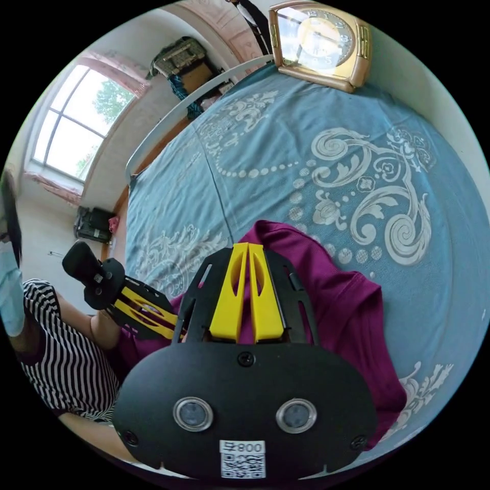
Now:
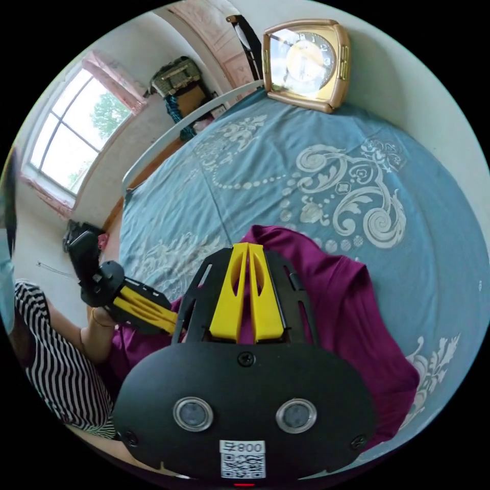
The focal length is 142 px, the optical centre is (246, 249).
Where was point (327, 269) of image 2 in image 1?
[337, 285]
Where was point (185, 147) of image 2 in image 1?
[189, 128]
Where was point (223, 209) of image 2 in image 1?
[226, 201]
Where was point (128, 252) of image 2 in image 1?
[134, 242]
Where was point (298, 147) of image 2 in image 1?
[314, 129]
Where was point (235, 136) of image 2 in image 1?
[241, 114]
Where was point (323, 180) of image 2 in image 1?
[343, 173]
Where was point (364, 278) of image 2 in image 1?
[376, 300]
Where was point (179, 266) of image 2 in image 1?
[181, 261]
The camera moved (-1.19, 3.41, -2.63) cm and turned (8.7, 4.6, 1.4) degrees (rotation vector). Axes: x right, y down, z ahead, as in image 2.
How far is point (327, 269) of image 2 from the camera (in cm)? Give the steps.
In image 1: (337, 285)
Lens distortion: too large to triangulate
Depth by eye ≈ 16.9 cm
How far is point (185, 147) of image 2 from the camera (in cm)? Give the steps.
In image 1: (189, 128)
Lens distortion: too large to triangulate
Depth by eye ≈ 51.8 cm
